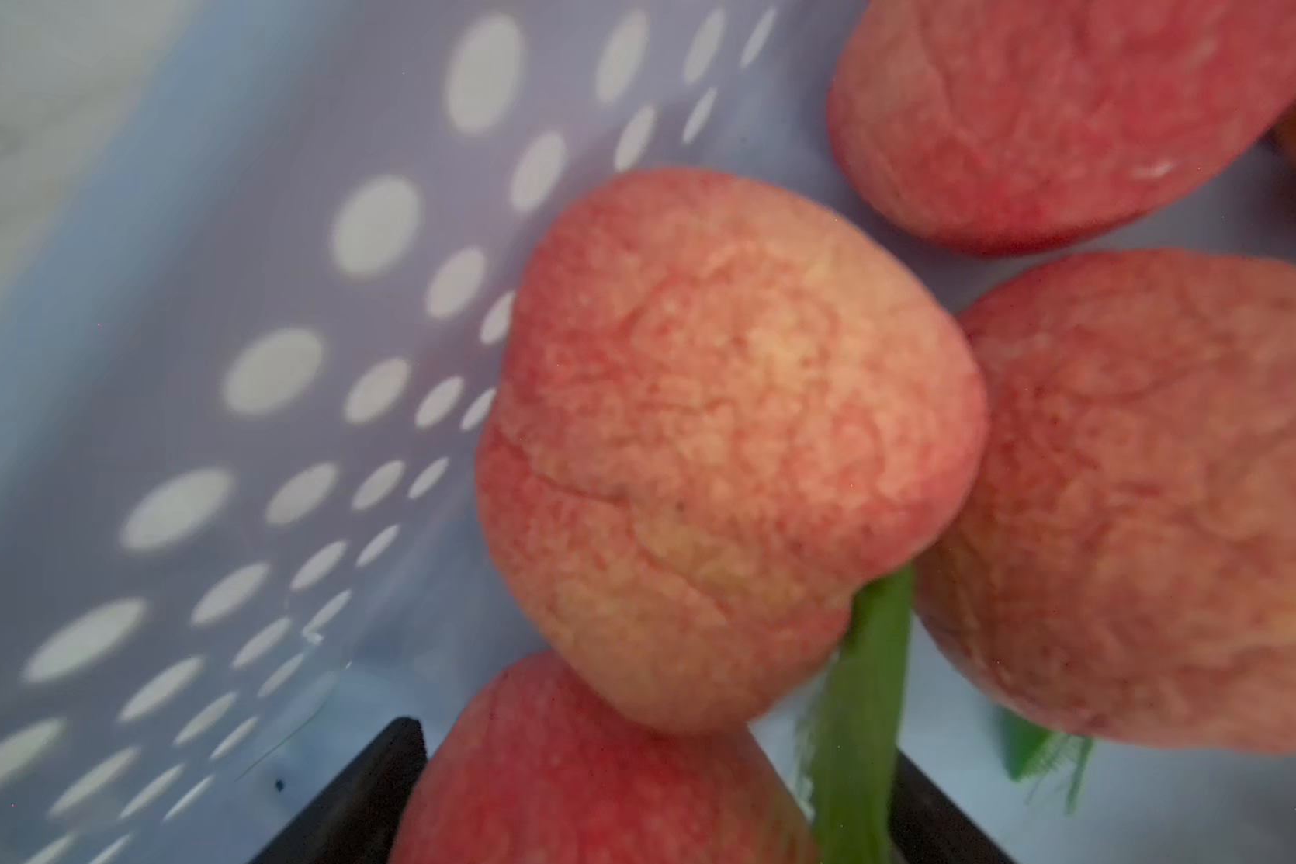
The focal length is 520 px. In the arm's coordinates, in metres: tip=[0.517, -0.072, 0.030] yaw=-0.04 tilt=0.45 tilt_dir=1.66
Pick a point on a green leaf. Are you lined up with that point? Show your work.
Green leaf: pixel (861, 726)
Spot straight below the gripper: (635, 712)
Gap right in the image ≈ 0.030 m
Gap up in the image ≈ 0.019 m (measured in the arm's xy plane; from this camera angle, the point appears below the landing spot)
Image right, in the arm's axes = (cos(yaw), sin(yaw)) = (cos(-0.04), sin(-0.04)) = (0.999, -0.040)
Image up, in the arm's axes = (-sin(yaw), cos(yaw)) = (0.040, 0.999)
Move = gap right * image right + gap up * image up = 0.030 * (0.999, -0.040) + 0.019 * (0.040, 0.999) = (0.031, 0.018) m
Target = tip + move = (0.517, -0.072) + (0.031, 0.018) = (0.548, -0.054) m
Distance to move = sqrt(0.031^2 + 0.018^2) = 0.036 m
Lined up (within 0.02 m)? 0.036 >= 0.02, so no
